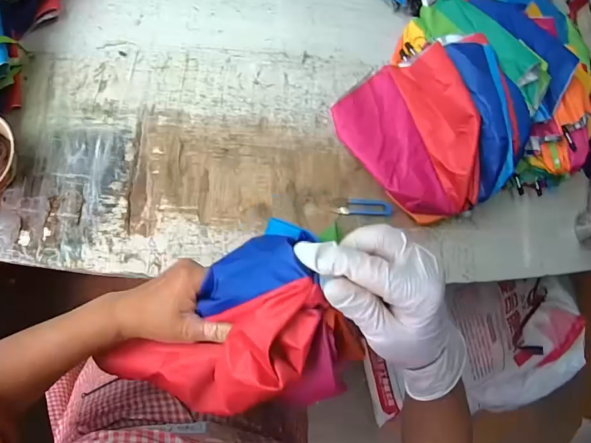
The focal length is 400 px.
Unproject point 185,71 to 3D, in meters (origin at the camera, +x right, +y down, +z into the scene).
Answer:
(-0.184, -0.263, 0.634)

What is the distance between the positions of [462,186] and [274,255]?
0.497 meters

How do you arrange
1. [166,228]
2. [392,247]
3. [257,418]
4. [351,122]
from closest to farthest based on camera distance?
1. [392,247]
2. [257,418]
3. [166,228]
4. [351,122]

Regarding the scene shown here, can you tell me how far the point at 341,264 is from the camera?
0.238 metres

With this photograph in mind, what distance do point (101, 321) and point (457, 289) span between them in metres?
1.054

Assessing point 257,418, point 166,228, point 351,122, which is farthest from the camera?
point 351,122

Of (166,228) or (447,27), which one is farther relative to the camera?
(447,27)

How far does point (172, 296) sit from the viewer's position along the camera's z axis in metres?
0.305

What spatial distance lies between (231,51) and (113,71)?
220 millimetres

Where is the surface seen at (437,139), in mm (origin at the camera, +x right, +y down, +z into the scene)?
(269, -140, 681)

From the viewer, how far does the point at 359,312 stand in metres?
0.243

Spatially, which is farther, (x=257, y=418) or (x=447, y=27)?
(x=447, y=27)

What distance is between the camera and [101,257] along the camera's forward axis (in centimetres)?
54.2

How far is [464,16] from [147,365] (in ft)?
2.681

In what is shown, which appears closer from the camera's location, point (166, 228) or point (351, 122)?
point (166, 228)

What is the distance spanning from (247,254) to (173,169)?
1.212ft

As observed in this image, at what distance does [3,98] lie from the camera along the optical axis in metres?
0.540

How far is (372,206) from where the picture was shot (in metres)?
0.675

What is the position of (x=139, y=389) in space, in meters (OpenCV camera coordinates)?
(-0.162, 0.195, 0.390)

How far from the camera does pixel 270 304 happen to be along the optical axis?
25.1 centimetres

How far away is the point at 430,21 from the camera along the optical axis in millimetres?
709

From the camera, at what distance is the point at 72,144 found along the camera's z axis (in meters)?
0.559

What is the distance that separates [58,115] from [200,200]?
0.957ft
